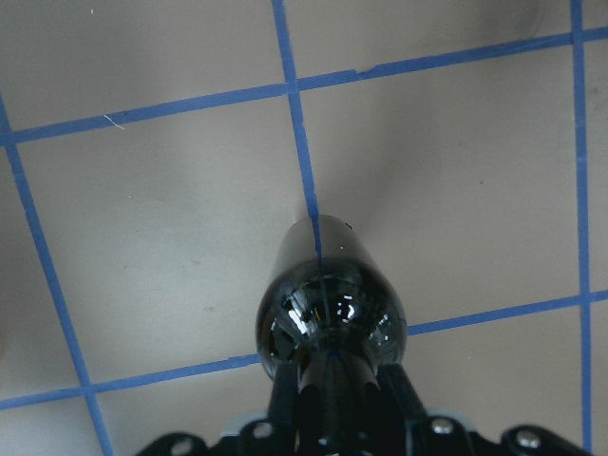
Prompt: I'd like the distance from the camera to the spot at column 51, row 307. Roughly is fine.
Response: 40 centimeters

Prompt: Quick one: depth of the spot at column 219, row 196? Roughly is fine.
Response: 39 centimeters

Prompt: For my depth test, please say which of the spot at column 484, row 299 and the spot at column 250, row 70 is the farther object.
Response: the spot at column 484, row 299

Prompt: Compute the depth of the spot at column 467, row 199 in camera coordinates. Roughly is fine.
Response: 40 centimeters

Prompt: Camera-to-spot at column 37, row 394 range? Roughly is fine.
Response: 42 centimeters

